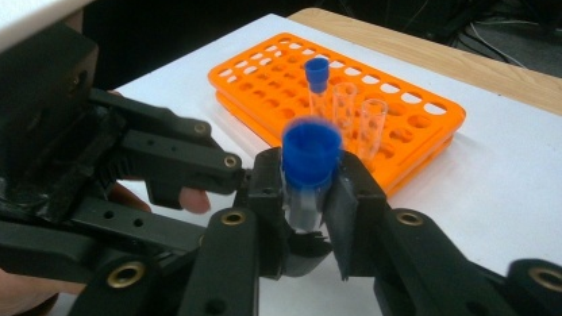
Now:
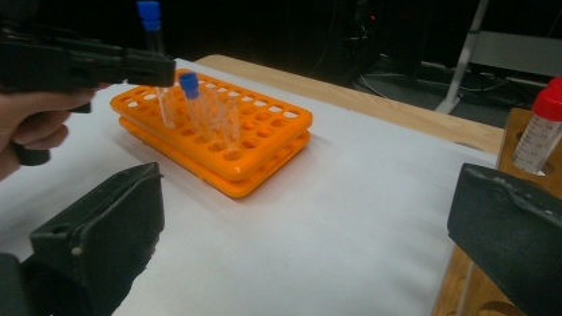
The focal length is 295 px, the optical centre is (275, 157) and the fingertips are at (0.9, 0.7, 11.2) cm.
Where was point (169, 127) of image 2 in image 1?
[275, 114]
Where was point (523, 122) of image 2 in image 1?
out of view
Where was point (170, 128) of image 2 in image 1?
[276, 116]
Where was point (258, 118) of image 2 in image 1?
[390, 111]
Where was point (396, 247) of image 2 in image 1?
out of view
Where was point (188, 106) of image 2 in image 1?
[313, 99]
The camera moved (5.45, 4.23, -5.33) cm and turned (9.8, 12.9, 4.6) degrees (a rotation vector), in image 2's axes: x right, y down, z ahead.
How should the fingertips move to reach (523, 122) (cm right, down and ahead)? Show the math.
Same point in image 1: out of view, so can't triangulate
Estimated depth ≈ 22.0 cm
Right of the camera ≈ 18.8 cm
Down from the camera ≈ -2.7 cm
From the fingertips = (right, down, depth) − fingertips = (18.8, -2.7, 22.0) − (0.9, 0.7, 11.2) = (17.9, -3.4, 10.8) cm
Between the fingers? no
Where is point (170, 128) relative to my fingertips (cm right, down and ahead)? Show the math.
Same point in image 1: (276, 116)
Lens distortion: small
Corrected for the turn = (276, 116) rotated by (-9.8, -12.9, -4.6) degrees = (207, 169)
Disparity in y = 169 − 128 = 41 px
Pixels from centre = 169 − 157 = 12 px
Depth = (focal length × move down − pixels from centre × move ahead) ÷ disparity = (295 × 4.23 − 12 × (-5.33)) ÷ 41 = (1247.85 − (-63.96)) ÷ 41 = 1311.81 ÷ 41 = 32.0 cm
Right of the camera = (x − centre x) × depth ÷ focal length = (170 − 275) × 32.0 ÷ 295 = -11.4 cm
Down from the camera = (y − centre y) × depth ÷ focal length = (128 − 157) × 32.0 ÷ 295 = -3.1 cm
From the fingertips = (right, down, depth) − fingertips = (-11.4, -3.1, 32.0) − (0.9, 0.7, 11.2) = (-12.3, -3.8, 20.8) cm
Between the fingers? no
